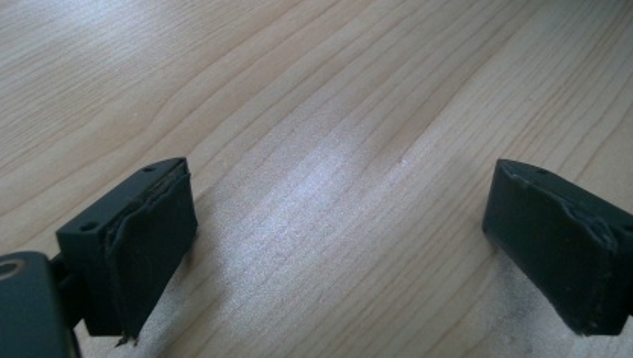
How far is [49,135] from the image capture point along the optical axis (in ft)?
0.37

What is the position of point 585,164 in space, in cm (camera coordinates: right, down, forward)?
(9.2, -0.5, 11.1)

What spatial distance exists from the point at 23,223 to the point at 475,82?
0.16 m

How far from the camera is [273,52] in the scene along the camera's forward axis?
12.9 centimetres

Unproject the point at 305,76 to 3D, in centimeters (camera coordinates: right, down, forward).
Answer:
(-0.4, -3.9, 12.5)

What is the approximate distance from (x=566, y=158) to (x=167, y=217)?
12.7cm

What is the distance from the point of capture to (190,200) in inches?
3.49

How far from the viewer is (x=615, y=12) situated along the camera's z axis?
0.14 m

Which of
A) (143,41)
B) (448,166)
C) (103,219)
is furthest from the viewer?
(143,41)

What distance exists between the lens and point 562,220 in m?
0.06

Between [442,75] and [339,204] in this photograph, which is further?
[442,75]

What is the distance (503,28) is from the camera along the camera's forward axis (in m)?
0.14

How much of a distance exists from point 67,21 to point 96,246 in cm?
12.5

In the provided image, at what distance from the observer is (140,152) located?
111mm

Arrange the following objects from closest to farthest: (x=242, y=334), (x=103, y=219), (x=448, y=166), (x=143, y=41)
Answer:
(x=103, y=219), (x=242, y=334), (x=448, y=166), (x=143, y=41)

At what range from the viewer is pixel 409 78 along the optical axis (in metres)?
0.12

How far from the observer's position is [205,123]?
0.12 m

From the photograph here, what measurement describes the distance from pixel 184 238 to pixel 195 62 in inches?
2.89

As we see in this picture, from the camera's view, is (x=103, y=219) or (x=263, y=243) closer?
(x=103, y=219)

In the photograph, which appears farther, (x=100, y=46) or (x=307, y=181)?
(x=100, y=46)

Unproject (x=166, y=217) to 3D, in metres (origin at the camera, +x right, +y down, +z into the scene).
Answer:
(-0.035, 0.009, 0.077)

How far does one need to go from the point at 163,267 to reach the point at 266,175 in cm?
4.3
